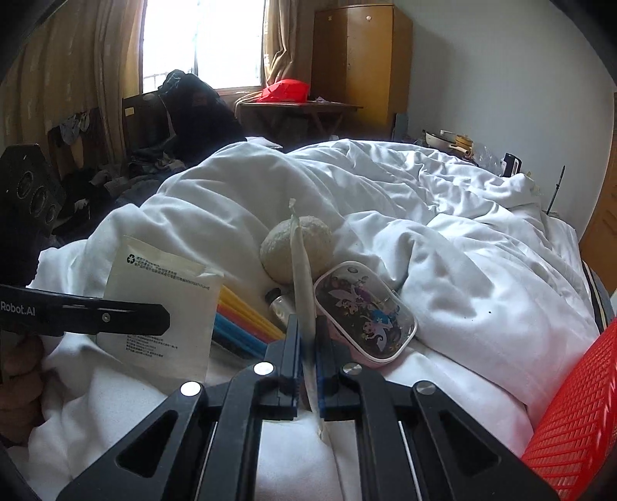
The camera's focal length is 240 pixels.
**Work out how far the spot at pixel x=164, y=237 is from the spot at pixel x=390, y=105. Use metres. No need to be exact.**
2.17 m

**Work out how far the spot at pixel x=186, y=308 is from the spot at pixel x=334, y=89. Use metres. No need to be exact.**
2.43 m

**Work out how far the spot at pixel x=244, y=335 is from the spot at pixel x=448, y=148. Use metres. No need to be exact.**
2.03 m

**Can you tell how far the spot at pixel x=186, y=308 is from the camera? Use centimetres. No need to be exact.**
13 cm

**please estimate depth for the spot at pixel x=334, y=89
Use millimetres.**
1857 mm

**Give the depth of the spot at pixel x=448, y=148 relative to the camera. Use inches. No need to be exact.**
60 in

